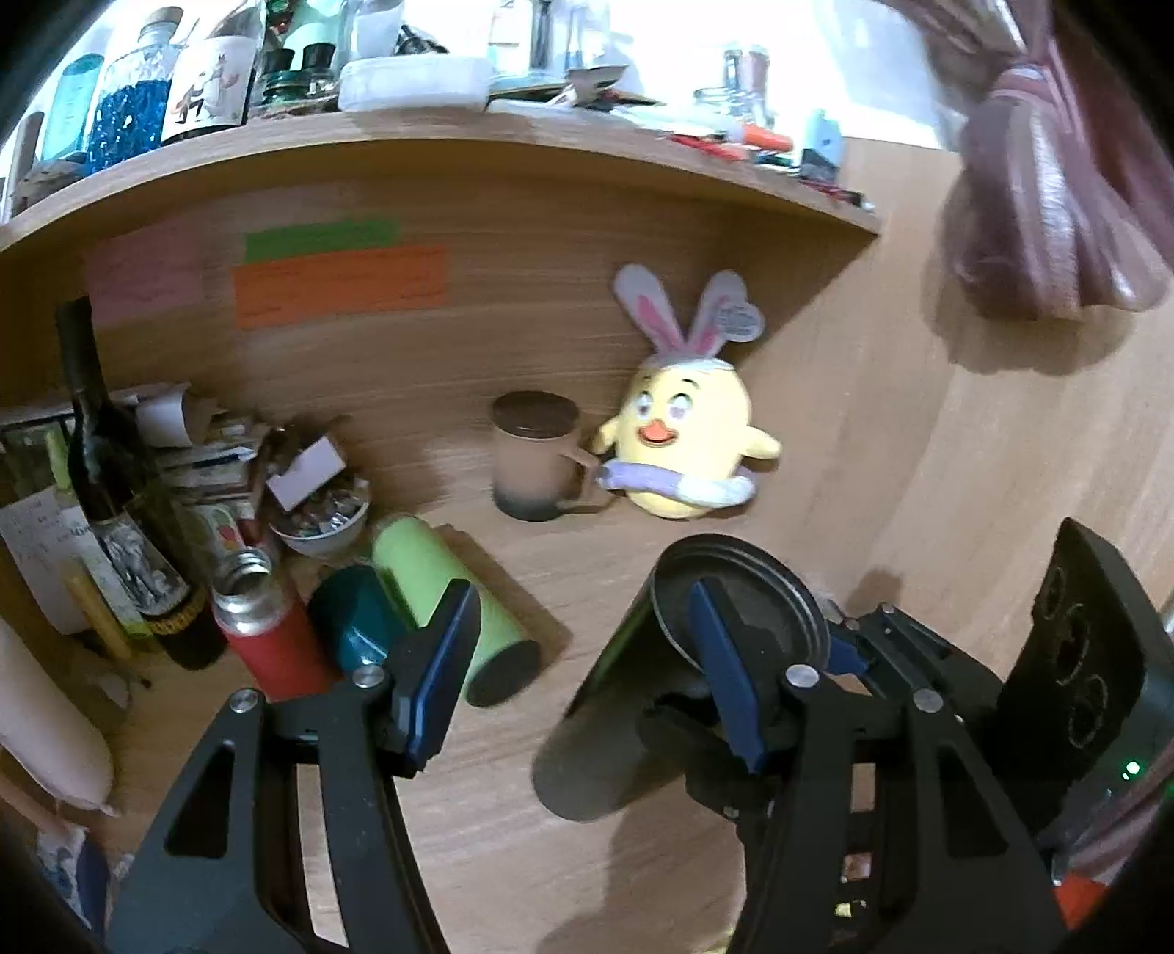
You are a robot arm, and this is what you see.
Could you check if the green cup is to the left or right of the yellow chick plush in this image?
left
Check this for me: is the brown mug wider than 4 cm?
yes
In the wrist camera's frame, what's the left/right, up/down and forward/back translation from the yellow chick plush at [682, 435] to the brown mug at [536, 425]? No need to be exact.
14 cm left, 1 cm up, 2 cm back
